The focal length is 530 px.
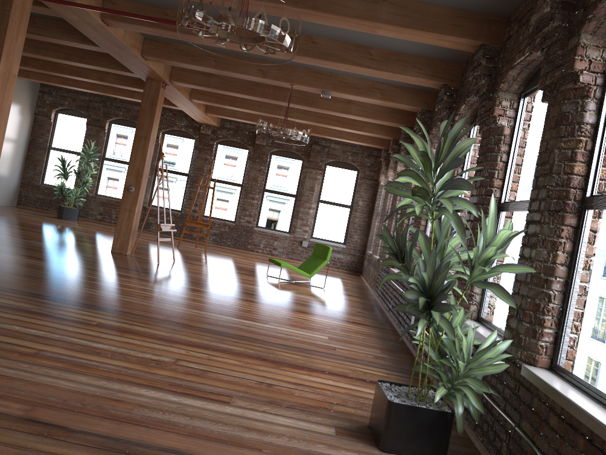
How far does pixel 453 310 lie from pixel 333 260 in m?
10.9

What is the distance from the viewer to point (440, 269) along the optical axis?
3212 mm

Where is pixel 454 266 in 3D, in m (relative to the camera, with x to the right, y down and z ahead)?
(1.04, 0.27, 3.66)

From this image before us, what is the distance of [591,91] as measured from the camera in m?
3.15

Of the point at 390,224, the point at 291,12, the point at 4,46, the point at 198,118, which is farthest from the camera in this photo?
the point at 198,118

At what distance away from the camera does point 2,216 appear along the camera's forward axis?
37.7 feet

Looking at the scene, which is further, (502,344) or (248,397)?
(248,397)

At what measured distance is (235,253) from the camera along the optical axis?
13.3 meters

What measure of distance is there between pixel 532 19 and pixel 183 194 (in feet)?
38.7

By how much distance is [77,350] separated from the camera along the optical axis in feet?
13.1

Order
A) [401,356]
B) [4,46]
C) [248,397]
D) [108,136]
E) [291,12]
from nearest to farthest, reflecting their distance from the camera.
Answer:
[291,12]
[248,397]
[4,46]
[401,356]
[108,136]

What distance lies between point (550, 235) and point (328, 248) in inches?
270

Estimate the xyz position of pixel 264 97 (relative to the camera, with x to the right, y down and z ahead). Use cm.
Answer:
(-66, -225, 918)

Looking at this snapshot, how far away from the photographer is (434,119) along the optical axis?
7348 millimetres

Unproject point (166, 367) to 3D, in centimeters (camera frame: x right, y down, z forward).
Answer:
(-101, 103, 401)

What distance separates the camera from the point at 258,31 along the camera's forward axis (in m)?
3.12

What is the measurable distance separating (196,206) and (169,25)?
8155 mm

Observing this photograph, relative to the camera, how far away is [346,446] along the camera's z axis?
3.26 meters

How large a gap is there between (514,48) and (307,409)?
3293 mm

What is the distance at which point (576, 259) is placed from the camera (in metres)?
3.13

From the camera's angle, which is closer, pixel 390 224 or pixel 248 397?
pixel 248 397

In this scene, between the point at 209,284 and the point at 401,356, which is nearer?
the point at 401,356

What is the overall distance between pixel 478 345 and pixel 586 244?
4.23 ft
